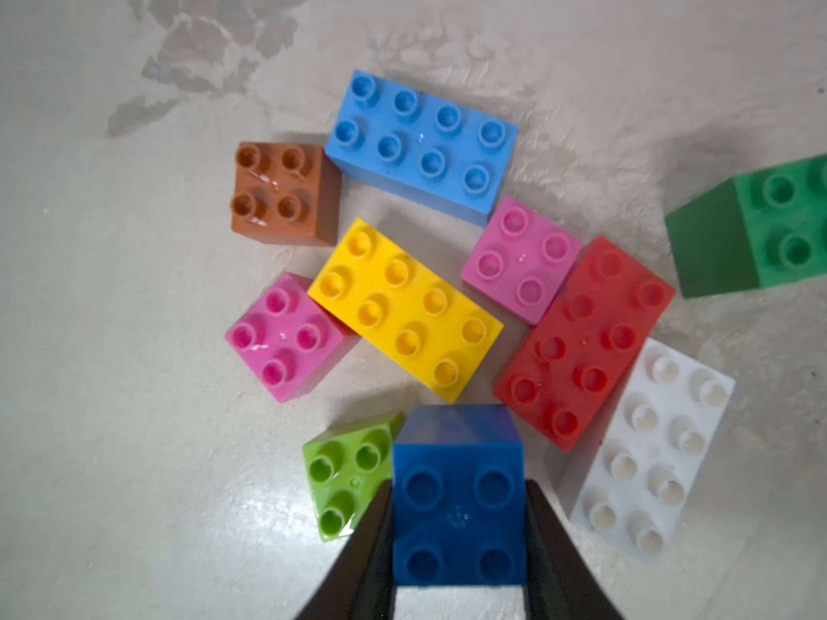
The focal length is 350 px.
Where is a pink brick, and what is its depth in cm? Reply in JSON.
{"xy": [285, 335], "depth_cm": 12.6}
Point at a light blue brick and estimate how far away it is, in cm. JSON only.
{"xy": [422, 145], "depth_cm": 12.7}
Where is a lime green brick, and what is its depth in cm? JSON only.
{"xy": [347, 478], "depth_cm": 12.2}
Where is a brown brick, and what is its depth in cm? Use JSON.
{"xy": [285, 192], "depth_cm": 12.9}
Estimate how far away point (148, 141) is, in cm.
15.3
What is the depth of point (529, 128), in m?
0.145
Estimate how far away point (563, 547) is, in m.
0.070
